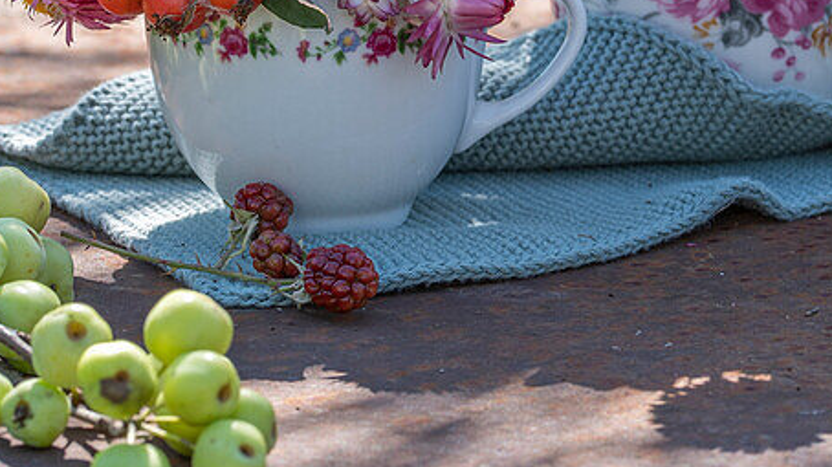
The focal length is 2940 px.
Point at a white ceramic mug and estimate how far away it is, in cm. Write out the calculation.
Pixel: (336, 108)
Edges: (167, 119), (561, 76)
Span in pixels = √((561 − 167)² + (119 − 76)²) = 396 px
Real span ≈ 8.4 cm
Distance = focal length × real span ÷ span in pixels = 2940 × 8.4 ÷ 396 = 62.4 cm
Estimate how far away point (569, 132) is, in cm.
67.2
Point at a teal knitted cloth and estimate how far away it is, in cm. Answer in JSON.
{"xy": [636, 149], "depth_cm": 67.3}
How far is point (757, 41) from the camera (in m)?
0.687
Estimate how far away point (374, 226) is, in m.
0.632
